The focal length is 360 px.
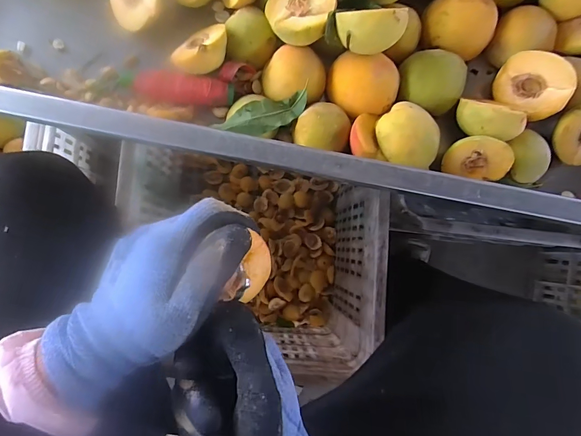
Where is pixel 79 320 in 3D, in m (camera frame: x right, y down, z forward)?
(-0.131, 0.063, 0.214)

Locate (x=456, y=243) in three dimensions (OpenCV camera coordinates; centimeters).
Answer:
(35.1, 5.4, 78.3)

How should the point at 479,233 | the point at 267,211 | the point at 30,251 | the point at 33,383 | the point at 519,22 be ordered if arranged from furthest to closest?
the point at 267,211 → the point at 479,233 → the point at 519,22 → the point at 30,251 → the point at 33,383

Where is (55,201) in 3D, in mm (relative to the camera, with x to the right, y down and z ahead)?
(-221, -16, 324)

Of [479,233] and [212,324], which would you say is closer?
[212,324]

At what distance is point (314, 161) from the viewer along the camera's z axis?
30.2 centimetres

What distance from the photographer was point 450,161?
342 millimetres

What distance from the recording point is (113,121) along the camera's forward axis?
293mm

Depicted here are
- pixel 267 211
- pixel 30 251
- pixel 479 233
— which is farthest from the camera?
pixel 267 211

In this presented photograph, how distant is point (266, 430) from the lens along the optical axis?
0.21 m

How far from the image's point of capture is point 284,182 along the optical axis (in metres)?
0.75

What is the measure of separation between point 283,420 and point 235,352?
0.163 feet

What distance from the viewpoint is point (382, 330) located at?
1.542 ft

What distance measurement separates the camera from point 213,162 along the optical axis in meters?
0.74

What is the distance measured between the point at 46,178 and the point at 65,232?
0.05 meters

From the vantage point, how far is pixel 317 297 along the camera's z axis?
704 millimetres

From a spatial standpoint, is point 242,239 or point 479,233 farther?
point 479,233

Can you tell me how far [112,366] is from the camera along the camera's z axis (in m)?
0.21

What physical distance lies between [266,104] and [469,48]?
20.7 cm

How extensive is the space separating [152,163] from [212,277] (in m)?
0.41

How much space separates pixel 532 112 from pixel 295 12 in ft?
0.79

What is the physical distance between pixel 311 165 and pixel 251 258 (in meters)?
0.10

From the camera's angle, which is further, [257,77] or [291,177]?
[291,177]
